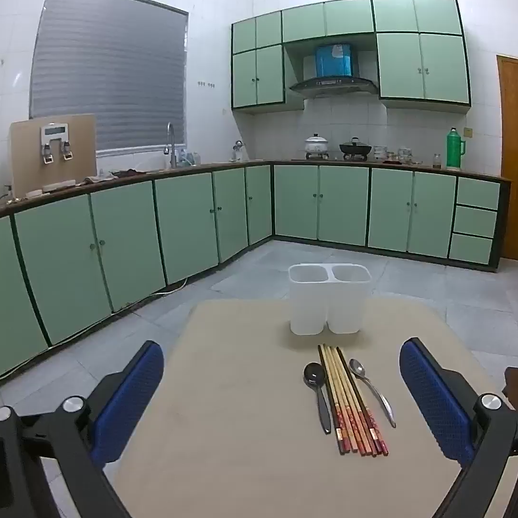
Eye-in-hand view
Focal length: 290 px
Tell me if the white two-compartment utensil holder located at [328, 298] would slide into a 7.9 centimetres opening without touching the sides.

No

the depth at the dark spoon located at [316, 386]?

41.8 centimetres

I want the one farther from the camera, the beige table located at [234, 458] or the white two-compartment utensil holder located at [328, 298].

The white two-compartment utensil holder

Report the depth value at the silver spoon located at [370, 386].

41.2 centimetres

